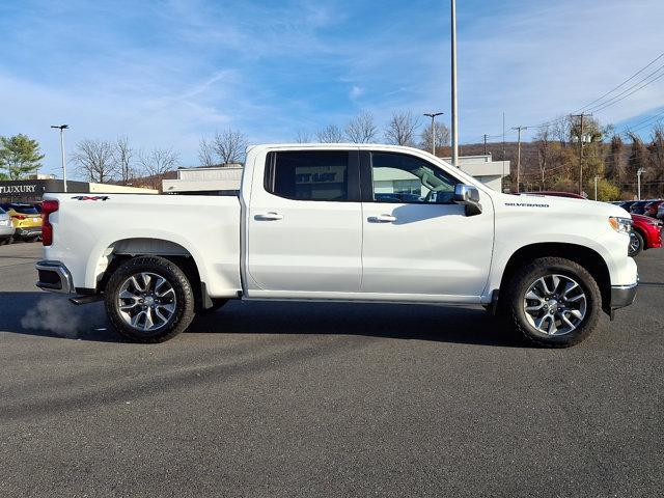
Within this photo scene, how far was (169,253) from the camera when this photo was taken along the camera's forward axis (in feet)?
18.8

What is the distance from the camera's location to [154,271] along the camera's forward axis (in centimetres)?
560

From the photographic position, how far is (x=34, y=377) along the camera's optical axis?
469cm

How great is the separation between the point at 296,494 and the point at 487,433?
53.7 inches

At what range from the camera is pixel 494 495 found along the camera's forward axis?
109 inches

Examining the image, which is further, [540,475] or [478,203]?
[478,203]

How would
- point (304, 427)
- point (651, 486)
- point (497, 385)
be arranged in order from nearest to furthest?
point (651, 486) < point (304, 427) < point (497, 385)

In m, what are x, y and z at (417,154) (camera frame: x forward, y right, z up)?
(5.59, 0.88, 0.97)

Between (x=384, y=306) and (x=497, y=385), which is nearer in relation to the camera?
(x=497, y=385)

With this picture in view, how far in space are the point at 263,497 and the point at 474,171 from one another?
36.7 metres

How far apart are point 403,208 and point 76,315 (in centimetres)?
468

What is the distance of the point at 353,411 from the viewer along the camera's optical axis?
385cm

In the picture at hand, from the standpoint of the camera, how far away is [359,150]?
563cm

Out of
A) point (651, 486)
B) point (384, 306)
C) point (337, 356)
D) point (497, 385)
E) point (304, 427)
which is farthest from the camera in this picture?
point (384, 306)

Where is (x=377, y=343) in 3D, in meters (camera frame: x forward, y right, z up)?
(5.61, 0.46, -0.98)

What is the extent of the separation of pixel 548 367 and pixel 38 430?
4008mm

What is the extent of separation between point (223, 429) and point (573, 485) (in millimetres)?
2109

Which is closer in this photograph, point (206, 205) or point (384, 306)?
point (206, 205)

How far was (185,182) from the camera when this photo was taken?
131 ft

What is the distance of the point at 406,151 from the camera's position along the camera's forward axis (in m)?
5.60

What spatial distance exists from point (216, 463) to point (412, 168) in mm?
3560

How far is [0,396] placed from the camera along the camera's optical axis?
4215 mm

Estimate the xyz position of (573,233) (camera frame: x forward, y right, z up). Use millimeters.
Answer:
(5219, 2307, 144)
